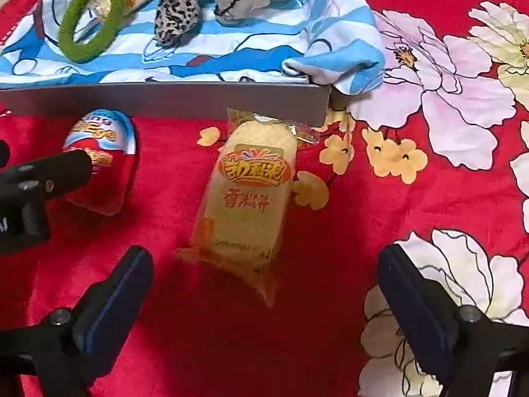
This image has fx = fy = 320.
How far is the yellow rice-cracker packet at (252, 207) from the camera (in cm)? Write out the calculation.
True size ≈ 4.0 cm
Endpoints: (205, 196), (284, 215)
Size in pixels = √((284 - 205)² + (215 - 196)²) = 81 px
Depth = focal length · true size / size in pixels = 320 · 4.0 / 81 = 15.8 cm
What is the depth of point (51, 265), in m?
0.162
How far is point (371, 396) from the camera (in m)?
0.114
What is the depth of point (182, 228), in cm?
17.1
